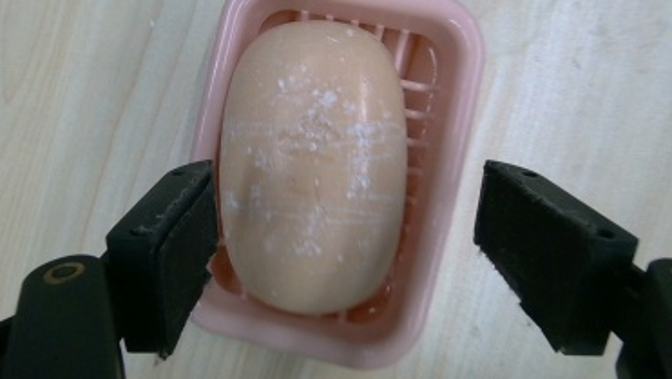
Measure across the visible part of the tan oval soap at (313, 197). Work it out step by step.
Physical span ~ 8.8 cm
Edge pixels: (313, 22), (313, 312)
Apparent span = 312 - 22 = 290 px
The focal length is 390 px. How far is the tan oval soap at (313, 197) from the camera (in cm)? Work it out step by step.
Distance = focal length * physical span / apparent span = 390 * 8.8 / 290 = 11.8 cm
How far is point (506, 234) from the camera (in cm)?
8.8
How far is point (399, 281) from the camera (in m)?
0.129
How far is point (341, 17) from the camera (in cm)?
13.3
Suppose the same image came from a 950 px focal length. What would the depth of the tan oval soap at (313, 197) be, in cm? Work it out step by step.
Distance = focal length * physical span / apparent span = 950 * 8.8 / 290 = 28.8 cm
